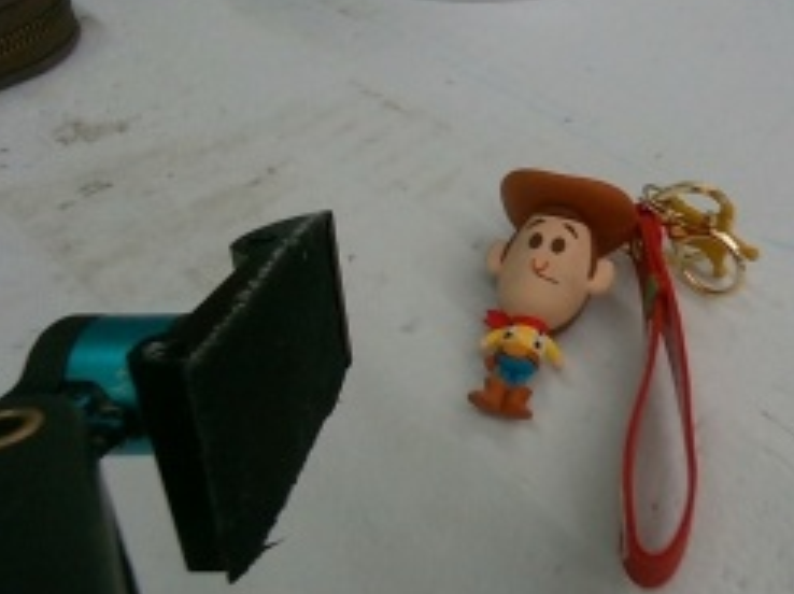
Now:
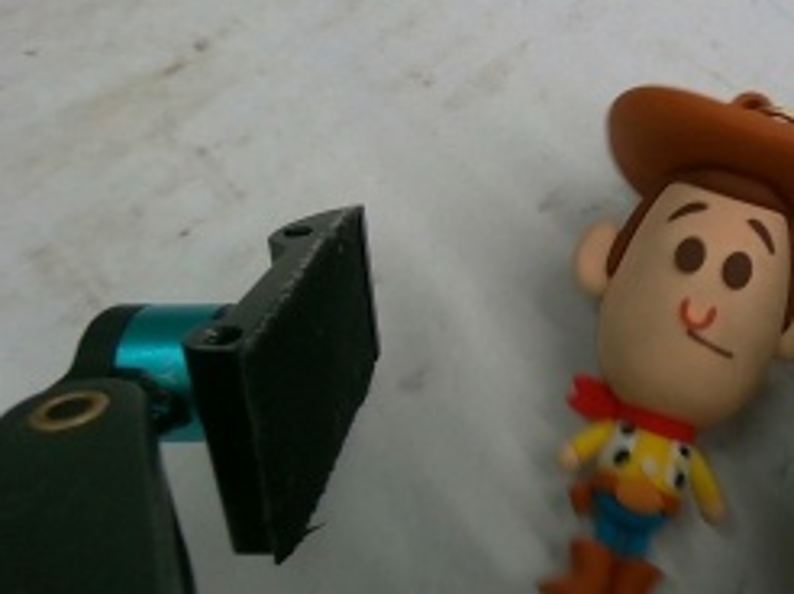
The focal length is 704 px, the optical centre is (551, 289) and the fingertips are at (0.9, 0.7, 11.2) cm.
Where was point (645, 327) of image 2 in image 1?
[515, 274]
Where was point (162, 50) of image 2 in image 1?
[248, 172]
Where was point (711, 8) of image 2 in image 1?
[565, 149]
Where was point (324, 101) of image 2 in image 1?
[346, 197]
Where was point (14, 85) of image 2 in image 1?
[163, 191]
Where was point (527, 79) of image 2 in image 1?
[462, 185]
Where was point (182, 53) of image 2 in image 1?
[260, 174]
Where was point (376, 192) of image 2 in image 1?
[379, 242]
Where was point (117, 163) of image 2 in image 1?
[228, 229]
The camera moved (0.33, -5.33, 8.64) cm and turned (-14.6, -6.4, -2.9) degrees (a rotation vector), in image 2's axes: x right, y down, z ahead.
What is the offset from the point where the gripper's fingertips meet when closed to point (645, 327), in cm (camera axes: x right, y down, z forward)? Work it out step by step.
In image 1: (515, 274)
Lens distortion: small
Without the rotation = (515, 274) rotated by (14.6, 6.4, 2.9) degrees = (600, 89)
Disparity in y = 89 - 327 = -238 px
Pixels from centre = 89 - 289 = -200 px
Depth = (focal length * move down - pixels from centre * move ahead) / disparity = (704 * (-5.33) - (-200) * 8.64) / (-238) = (-3752.32 - (-1728)) / (-238) = -2024.32 / (-238) = 8.5 cm
Right of the camera = (x - centre x) * depth / focal length = (645 - 551) * 8.5 / 704 = 1.1 cm
Down from the camera = (y - centre y) * depth / focal length = (327 - 289) * 8.5 / 704 = 0.5 cm
Offset = (right, down, depth) - fingertips = (1.1, 0.5, 8.5) - (0.9, 0.7, 11.2) = (0.2, -0.2, -2.7) cm
Would the fingertips close on that exact spot? maybe
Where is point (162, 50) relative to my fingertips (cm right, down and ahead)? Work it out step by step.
In image 1: (248, 172)
Lens distortion: small
Without the rotation = (248, 172) rotated by (14.6, 6.4, 2.9) degrees = (329, -30)
Disparity in x = 329 - 162 = 167 px
Pixels from centre = 329 - 551 = -222 px
Depth = (focal length * move right - pixels from centre * move ahead) / disparity = (704 * 0.33 - (-222) * 8.64) / 167 = (232.32 - (-1918.08)) / 167 = 2150.4 / 167 = 12.9 cm
Right of the camera = (x - centre x) * depth / focal length = (162 - 551) * 12.9 / 704 = -7.1 cm
Down from the camera = (y - centre y) * depth / focal length = (50 - 289) * 12.9 / 704 = -4.4 cm
Offset = (right, down, depth) - fingertips = (-7.1, -4.4, 12.9) - (0.9, 0.7, 11.2) = (-8.0, -5.1, 1.7) cm
Would the fingertips close on that exact spot? no
